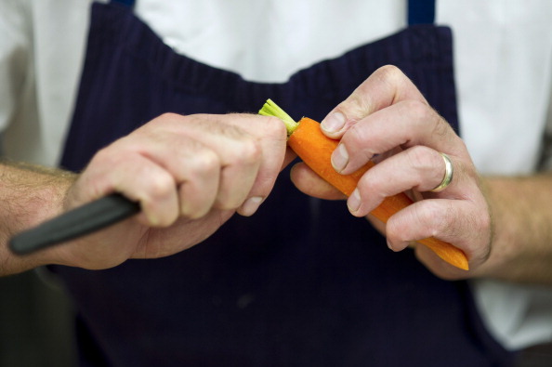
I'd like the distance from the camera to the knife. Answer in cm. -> 37.7
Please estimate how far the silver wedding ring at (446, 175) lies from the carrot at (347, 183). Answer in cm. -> 5.6
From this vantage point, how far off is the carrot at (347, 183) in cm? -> 47.6
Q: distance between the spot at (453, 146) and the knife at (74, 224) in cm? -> 21.6
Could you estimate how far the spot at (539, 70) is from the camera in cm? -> 55.7
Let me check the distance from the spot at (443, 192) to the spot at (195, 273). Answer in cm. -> 17.8
